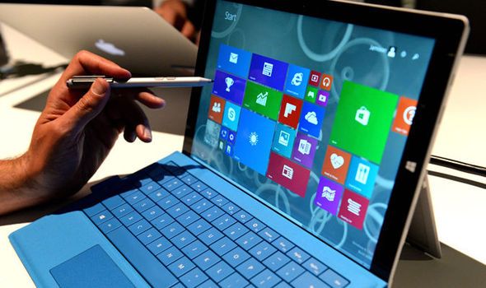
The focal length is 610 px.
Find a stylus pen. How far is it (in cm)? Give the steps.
Location: (138, 81)
Edge pixels: (66, 81), (211, 81)
Span in pixels = 211 − 66 = 145 px
True span ≈ 13.0 cm
Depth = focal length × true span ÷ span in pixels = 610 × 13.0 ÷ 145 = 54.7 cm
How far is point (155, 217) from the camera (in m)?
0.51
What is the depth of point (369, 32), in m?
0.44
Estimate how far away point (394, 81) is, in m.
0.43
